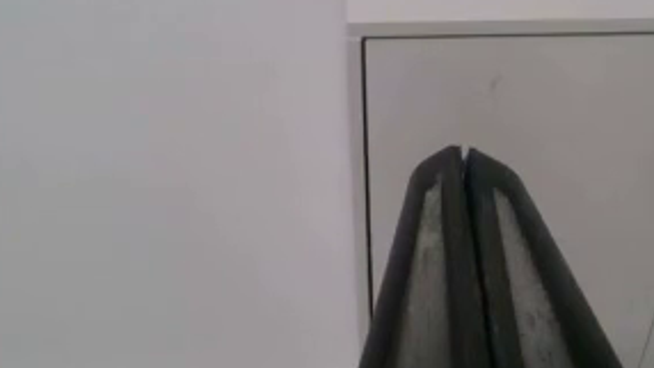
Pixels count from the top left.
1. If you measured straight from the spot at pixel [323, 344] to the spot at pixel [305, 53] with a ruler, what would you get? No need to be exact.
42 centimetres
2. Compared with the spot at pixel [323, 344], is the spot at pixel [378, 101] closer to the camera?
yes
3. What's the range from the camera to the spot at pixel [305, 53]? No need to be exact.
73 centimetres
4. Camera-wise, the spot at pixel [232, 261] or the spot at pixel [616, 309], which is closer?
the spot at pixel [616, 309]
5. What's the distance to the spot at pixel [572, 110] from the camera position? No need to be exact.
46 centimetres
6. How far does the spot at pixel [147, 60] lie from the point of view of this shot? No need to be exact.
74 centimetres
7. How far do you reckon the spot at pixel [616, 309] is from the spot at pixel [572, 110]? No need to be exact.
20 centimetres
